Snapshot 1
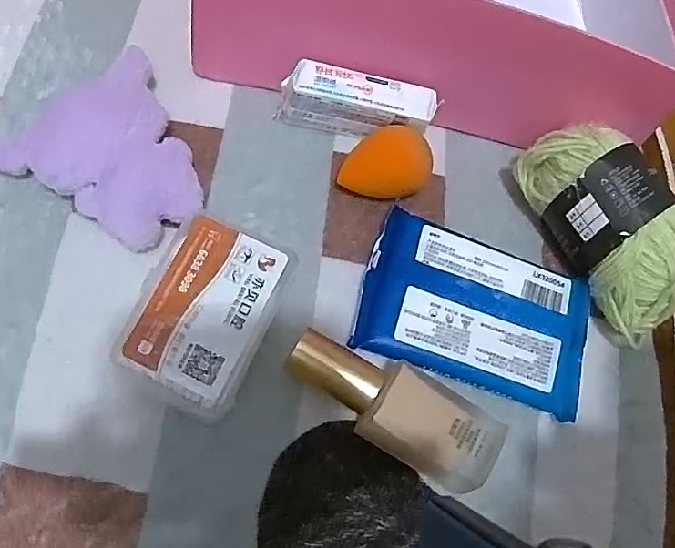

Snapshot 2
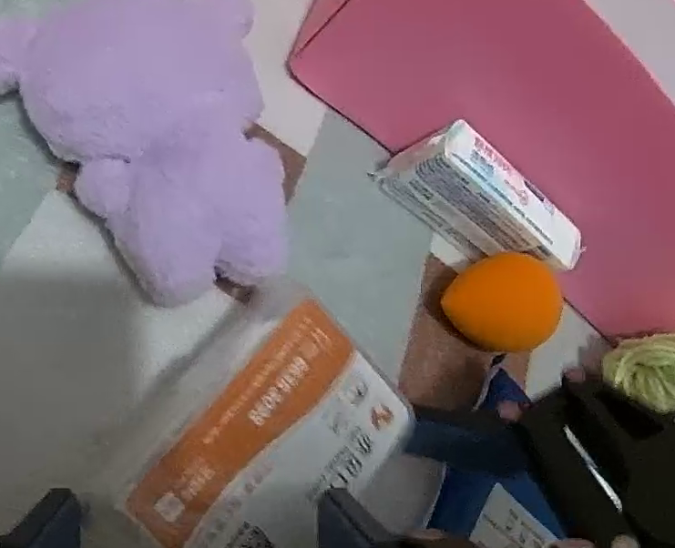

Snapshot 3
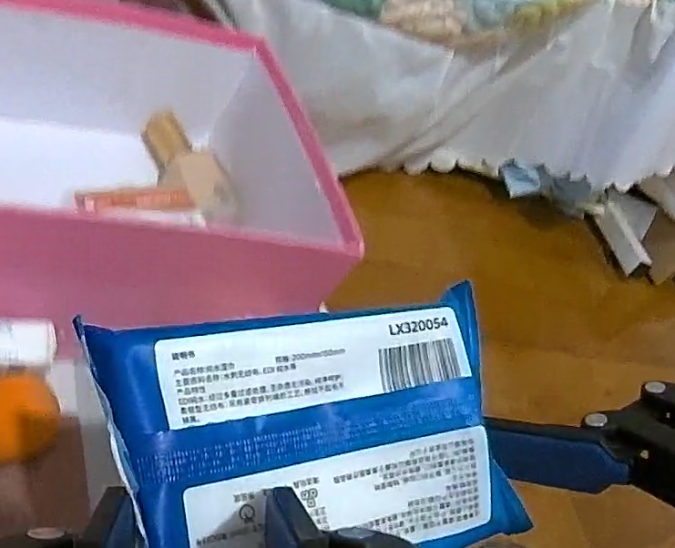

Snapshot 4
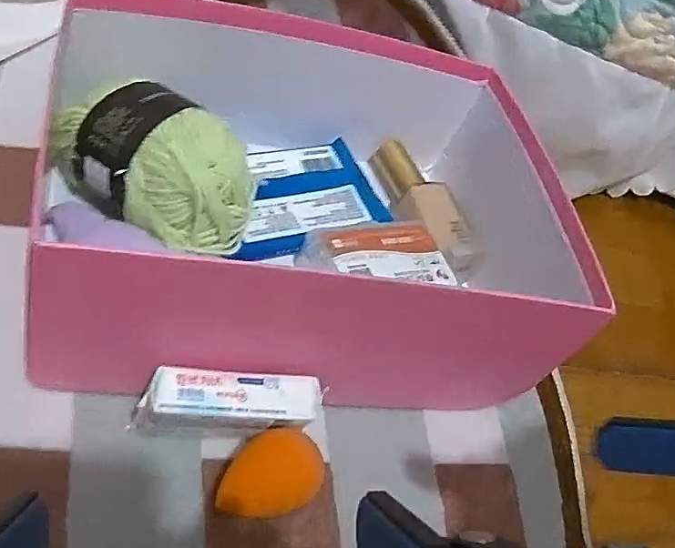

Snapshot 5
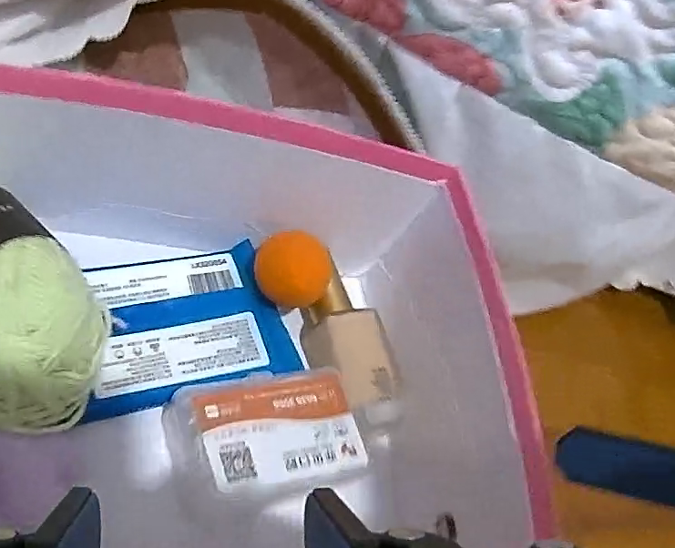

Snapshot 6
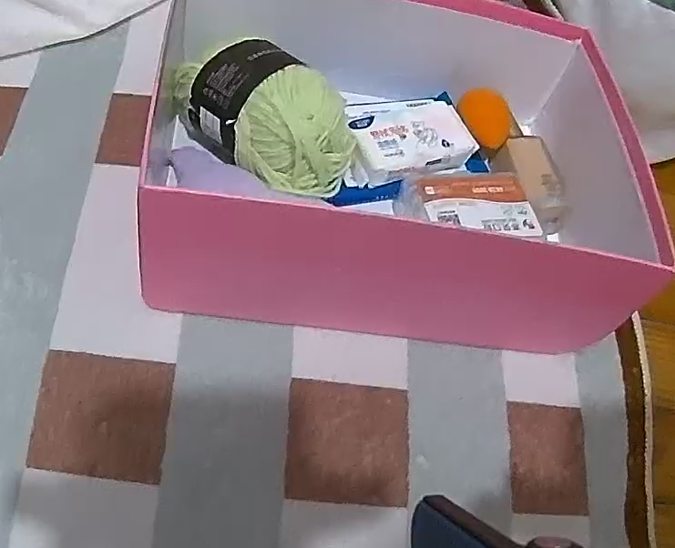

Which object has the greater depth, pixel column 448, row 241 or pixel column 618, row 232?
Pixel column 618, row 232.
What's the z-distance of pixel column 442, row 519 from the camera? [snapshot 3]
172 mm.
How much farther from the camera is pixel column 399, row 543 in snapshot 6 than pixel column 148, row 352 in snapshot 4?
48 mm.
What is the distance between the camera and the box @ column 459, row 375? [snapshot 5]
320 mm.
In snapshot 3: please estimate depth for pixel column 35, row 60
400 mm.
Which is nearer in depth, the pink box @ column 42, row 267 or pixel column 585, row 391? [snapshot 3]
The pink box @ column 42, row 267.
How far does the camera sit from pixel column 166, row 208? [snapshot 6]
291 mm.
